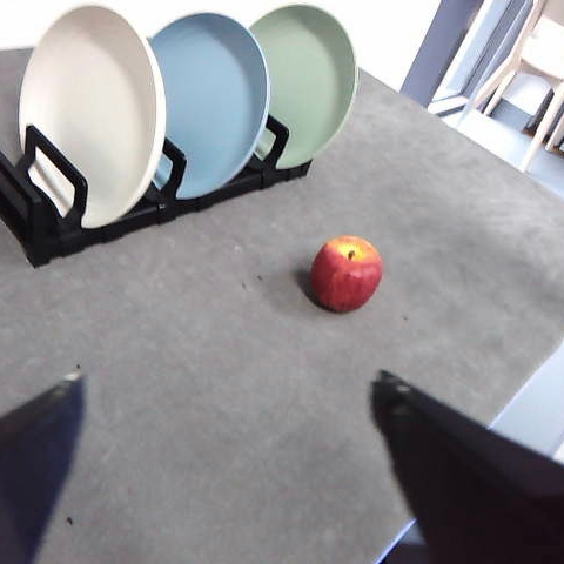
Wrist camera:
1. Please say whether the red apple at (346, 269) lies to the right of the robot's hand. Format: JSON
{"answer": true}
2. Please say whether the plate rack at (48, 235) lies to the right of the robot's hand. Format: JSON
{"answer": false}
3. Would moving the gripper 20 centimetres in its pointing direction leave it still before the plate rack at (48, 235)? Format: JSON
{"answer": true}
